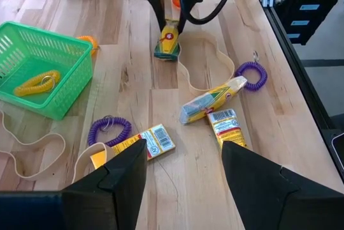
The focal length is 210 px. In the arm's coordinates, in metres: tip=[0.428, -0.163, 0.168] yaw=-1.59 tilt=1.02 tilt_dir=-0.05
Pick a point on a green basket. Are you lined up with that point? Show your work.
Green basket: pixel (56, 103)
Going straight down, the gripper lands at: (169, 217)
Offset right in the picture ≈ -0.141 m
Offset up in the picture ≈ 0.117 m
Picture right, in the arm's axes = (cos(yaw), sin(yaw)) = (cos(-1.59), sin(-1.59)) = (-0.019, -1.000)
Picture up, in the arm's axes = (-sin(yaw), cos(yaw)) = (1.000, -0.019)
Move = offset right · picture right + offset up · picture up = -0.141 · (-0.019, -1.000) + 0.117 · (1.000, -0.019) = (0.120, 0.139) m
New position = tip + move = (0.428, -0.163) + (0.120, 0.139) = (0.548, -0.024) m
Length of the move = √(0.120² + 0.139²) = 0.184 m
Lined up (within 0.02 m)? 0.184 ≥ 0.02, so no
